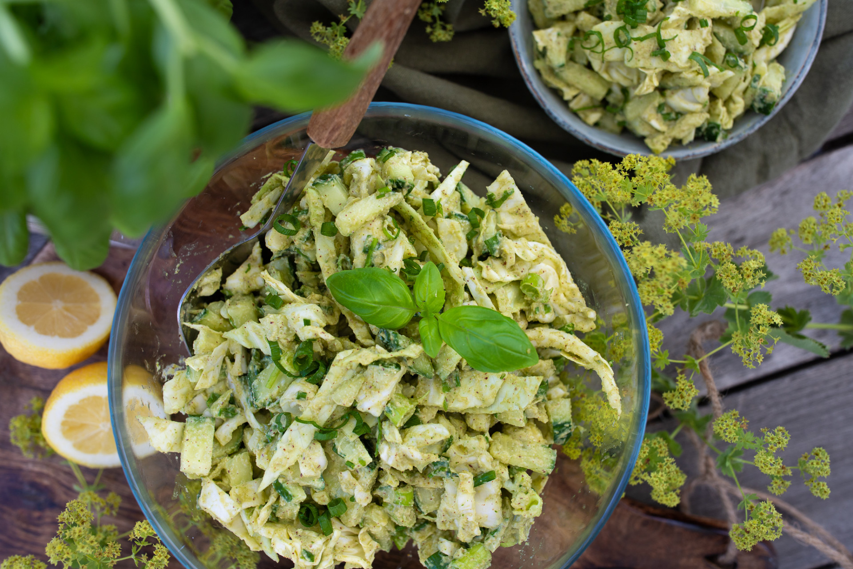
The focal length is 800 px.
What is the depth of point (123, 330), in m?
0.399
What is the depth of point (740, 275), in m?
0.386
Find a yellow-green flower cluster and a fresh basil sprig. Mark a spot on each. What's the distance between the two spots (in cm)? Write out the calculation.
Yellow-green flower cluster: at (659, 472), depth ≈ 42.1 cm
Fresh basil sprig: at (435, 324), depth ≈ 34.4 cm
Difference across the image ≈ 14.4 cm
Depth difference = 42.1 − 34.4 = 7.7 cm
Straight-line distance = √(difference across the image² + depth difference²) = √(14.4² + 7.7²) = 16.3 cm
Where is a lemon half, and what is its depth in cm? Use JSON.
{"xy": [92, 415], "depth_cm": 46.8}
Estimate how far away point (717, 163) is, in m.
0.490
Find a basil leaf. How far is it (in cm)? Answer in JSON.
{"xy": [486, 338], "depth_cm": 33.1}
